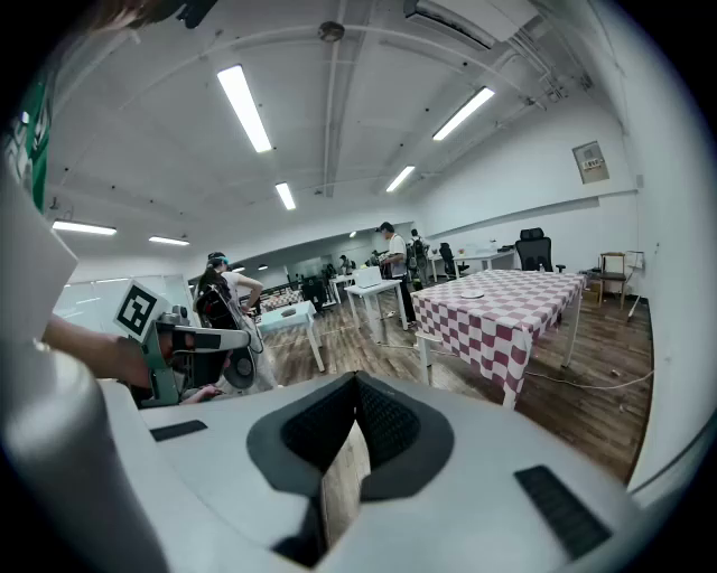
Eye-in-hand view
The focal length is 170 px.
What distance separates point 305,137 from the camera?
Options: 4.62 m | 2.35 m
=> 2.35 m
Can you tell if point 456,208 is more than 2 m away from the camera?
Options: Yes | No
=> Yes
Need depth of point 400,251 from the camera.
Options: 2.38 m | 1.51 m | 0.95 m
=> 2.38 m
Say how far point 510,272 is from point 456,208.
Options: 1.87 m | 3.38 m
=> 3.38 m
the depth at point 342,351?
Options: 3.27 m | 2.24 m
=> 2.24 m
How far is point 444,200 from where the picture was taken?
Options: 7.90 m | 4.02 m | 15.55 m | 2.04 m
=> 4.02 m
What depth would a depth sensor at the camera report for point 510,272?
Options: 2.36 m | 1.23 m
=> 1.23 m
